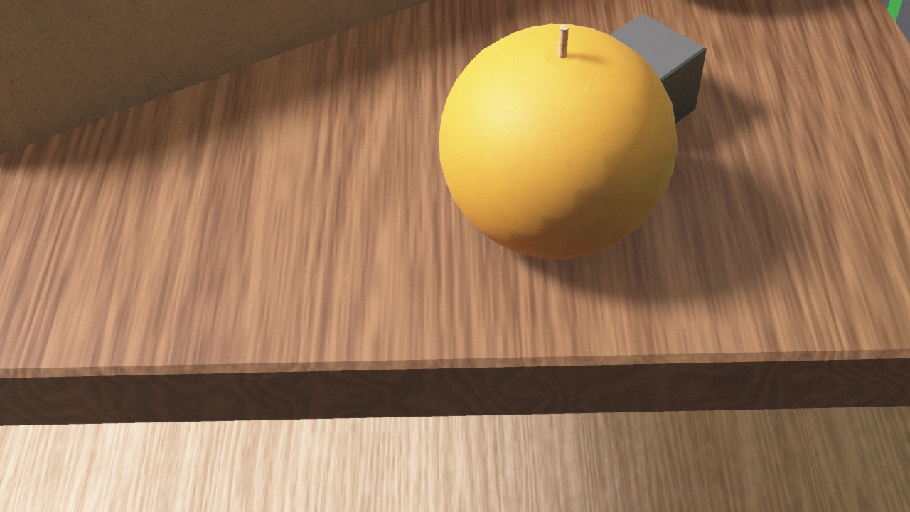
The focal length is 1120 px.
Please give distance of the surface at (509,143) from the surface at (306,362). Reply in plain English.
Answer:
The distance from the surface at (509,143) to the surface at (306,362) is 3.5 inches.
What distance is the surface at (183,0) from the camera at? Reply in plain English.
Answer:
Measured from the camera, the surface at (183,0) is 15.6 inches away.
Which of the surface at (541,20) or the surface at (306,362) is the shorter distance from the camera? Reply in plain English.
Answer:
Weighing the surface at (541,20) against the surface at (306,362) for camera distance, the nearer is the surface at (306,362).
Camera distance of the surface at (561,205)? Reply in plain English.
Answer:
Along the camera's viewing axis, the surface at (561,205) is 12.5 inches out.
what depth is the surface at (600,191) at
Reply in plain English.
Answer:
The surface at (600,191) is at a depth of 12.5 inches.
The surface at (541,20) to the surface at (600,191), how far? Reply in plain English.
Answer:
The direct distance between the surface at (541,20) and the surface at (600,191) works out to 5.8 inches.
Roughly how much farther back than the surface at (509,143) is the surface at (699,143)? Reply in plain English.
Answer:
The depth of the surface at (699,143) exceeds that of the surface at (509,143) by 3.1 inches.
